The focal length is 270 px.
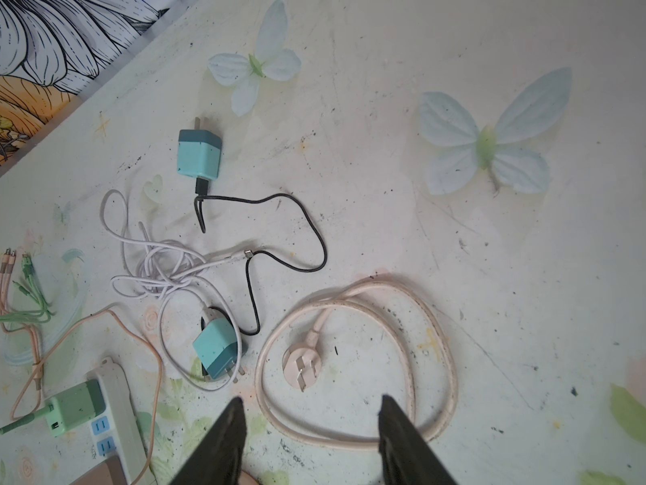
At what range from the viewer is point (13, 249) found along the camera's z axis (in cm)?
44.3

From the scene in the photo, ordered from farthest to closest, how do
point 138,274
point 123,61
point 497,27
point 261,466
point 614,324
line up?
point 123,61 → point 138,274 → point 261,466 → point 497,27 → point 614,324

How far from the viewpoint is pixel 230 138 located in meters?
0.307

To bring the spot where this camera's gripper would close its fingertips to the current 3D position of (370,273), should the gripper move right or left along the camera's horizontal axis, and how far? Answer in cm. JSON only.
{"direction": "right", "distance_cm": 4.8}

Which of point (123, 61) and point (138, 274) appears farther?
point (123, 61)

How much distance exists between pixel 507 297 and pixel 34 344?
2.064ft

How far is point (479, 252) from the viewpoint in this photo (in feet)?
0.734

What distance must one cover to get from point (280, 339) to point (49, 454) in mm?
464

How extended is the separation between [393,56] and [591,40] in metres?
0.137

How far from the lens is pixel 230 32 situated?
31.4 cm

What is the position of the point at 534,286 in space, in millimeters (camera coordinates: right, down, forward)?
(160, 32, 211)

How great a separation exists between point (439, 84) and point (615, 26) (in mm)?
111

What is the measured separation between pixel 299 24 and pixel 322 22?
0.025 metres

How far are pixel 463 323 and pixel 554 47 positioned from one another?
0.206 meters

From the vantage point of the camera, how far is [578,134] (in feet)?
0.684

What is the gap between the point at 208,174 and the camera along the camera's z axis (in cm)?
29.5

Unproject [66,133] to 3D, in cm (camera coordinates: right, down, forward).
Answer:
(-39.1, -15.6, 40.6)

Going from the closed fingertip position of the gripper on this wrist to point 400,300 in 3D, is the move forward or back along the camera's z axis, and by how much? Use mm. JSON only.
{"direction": "forward", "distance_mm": 150}

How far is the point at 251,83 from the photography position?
301 mm

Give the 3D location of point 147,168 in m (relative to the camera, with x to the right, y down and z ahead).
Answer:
(-0.228, -0.089, 0.348)

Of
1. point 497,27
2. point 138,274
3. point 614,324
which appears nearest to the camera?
point 614,324

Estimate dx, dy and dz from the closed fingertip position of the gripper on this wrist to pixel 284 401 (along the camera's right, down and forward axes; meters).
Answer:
(-0.035, 0.099, 0.180)

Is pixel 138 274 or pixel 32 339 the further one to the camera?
pixel 32 339

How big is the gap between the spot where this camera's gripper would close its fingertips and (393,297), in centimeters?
16.6

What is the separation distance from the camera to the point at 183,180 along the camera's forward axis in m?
0.327

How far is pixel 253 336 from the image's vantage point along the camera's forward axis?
28.8cm

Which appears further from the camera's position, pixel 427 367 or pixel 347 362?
pixel 347 362
